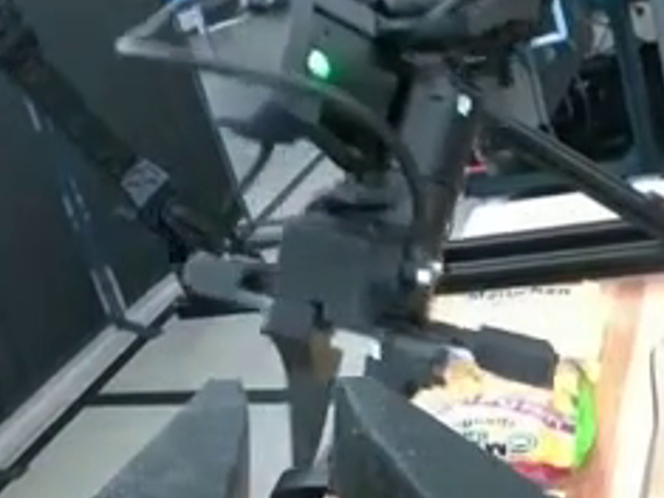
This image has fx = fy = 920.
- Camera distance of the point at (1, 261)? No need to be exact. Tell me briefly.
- I'd estimate 2.7 metres.
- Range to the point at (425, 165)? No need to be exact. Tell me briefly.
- The camera is 0.4 metres from the point at (425, 165).
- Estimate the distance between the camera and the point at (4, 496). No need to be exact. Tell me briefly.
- 2.3 metres, roughly.
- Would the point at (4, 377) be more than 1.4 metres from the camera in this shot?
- yep
